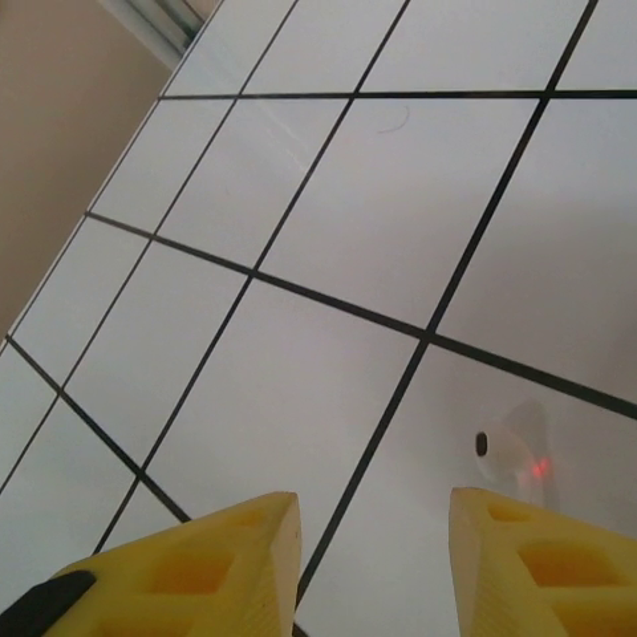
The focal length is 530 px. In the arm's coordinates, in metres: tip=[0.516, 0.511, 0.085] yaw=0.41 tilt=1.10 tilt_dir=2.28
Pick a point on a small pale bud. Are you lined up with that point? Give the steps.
Small pale bud: at (512, 451)
Spot straight below the gripper: (493, 558)
Gap right in the image ~ 0.010 m
Gap up in the image ~ 0.027 m
Image right, in the arm's axes = (cos(yaw), sin(yaw)) = (cos(0.41), sin(0.41)) = (0.917, 0.399)
Image up, in the arm's axes = (-sin(yaw), cos(yaw)) = (-0.399, 0.917)
Move = gap right * image right + gap up * image up = 0.010 * (0.917, 0.399) + 0.027 * (-0.399, 0.917) = (-0.002, 0.029) m
Target = tip + move = (0.516, 0.511) + (-0.002, 0.029) = (0.514, 0.540) m
Length of the move = sqrt((-0.002)**2 + 0.029**2) = 0.029 m
Lined up (within 0.02 m)? 0.029 >= 0.02, so no
